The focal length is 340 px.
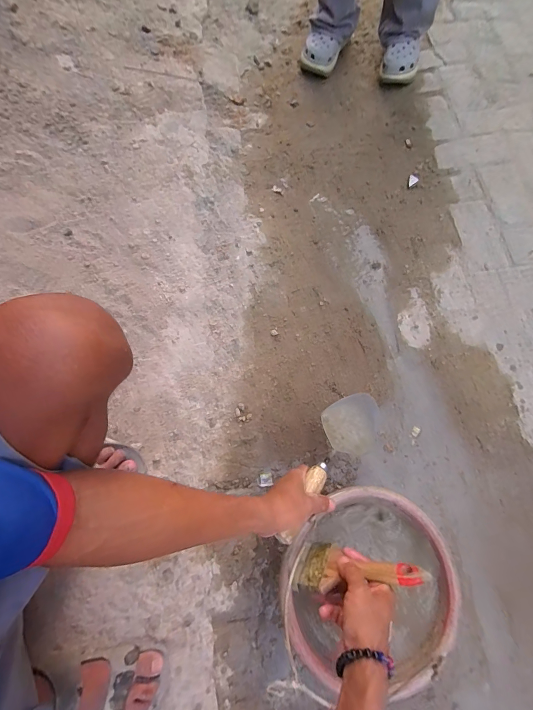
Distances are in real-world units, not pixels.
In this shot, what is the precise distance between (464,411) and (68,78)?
130.9 centimetres

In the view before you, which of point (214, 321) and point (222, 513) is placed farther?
point (214, 321)

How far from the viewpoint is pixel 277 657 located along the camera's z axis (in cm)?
57.1

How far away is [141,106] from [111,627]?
1.177 m

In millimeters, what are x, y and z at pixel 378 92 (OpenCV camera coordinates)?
(385, -901, 1172)

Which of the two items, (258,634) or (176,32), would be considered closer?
(258,634)

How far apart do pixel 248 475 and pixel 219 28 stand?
151.2 cm

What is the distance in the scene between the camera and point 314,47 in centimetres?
112.8

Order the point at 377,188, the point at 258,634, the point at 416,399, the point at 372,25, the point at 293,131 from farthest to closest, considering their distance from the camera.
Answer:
the point at 372,25
the point at 293,131
the point at 377,188
the point at 416,399
the point at 258,634

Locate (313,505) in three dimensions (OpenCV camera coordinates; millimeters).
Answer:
(65, 210, 477)

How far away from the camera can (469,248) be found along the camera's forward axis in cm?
89.4

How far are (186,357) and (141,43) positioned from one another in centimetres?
104.2

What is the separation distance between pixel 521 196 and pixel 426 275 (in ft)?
1.287

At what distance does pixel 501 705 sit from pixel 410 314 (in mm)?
721

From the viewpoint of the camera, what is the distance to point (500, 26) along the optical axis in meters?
1.273

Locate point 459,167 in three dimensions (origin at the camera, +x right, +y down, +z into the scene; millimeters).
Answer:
(568, -553, 1004)

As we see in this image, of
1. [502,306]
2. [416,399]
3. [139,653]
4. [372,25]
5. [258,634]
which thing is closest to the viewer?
[139,653]

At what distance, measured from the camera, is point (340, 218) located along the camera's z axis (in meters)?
0.940

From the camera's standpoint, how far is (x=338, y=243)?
898 millimetres

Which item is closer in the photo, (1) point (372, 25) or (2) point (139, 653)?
(2) point (139, 653)

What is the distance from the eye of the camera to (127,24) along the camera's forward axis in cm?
107.1

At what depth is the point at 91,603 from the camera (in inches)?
20.64

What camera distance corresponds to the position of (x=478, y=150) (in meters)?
1.028
